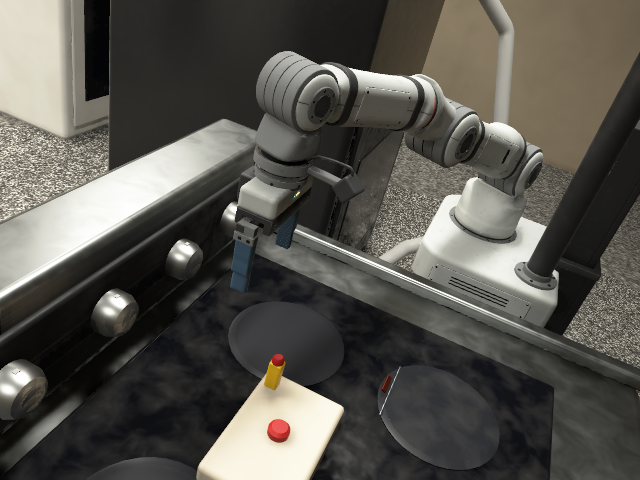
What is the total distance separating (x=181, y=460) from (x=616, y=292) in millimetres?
3101

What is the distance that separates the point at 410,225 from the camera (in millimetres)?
3242

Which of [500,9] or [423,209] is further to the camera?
[423,209]

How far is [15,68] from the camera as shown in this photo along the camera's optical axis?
3059mm

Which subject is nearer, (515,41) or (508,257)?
(508,257)

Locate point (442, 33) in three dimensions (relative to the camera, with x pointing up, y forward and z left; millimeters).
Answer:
(1738, 4571, -1031)

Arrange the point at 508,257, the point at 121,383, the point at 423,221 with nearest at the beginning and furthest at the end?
the point at 121,383 < the point at 508,257 < the point at 423,221

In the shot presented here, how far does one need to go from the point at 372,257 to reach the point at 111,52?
1.386m

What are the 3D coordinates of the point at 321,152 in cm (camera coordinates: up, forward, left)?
(28.6, 177.3, -0.5)

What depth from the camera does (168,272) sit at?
2.637 ft

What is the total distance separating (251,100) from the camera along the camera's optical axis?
70.46 inches

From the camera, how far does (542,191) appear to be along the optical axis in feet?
13.618

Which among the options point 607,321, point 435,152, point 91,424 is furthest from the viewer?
point 607,321

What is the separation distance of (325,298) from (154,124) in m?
1.308

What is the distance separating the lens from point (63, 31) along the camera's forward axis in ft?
9.308

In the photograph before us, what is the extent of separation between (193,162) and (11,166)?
2406 mm

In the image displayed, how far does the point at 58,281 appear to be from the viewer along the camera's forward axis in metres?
0.615

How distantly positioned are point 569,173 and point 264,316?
4.401 meters

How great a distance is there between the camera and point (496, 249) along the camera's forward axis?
1208 mm

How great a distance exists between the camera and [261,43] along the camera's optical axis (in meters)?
1.689

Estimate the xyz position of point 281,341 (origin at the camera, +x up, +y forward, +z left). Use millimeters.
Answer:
(-158, 844, 60)

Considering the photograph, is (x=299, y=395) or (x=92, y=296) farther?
(x=299, y=395)

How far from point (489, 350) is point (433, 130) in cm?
42.0
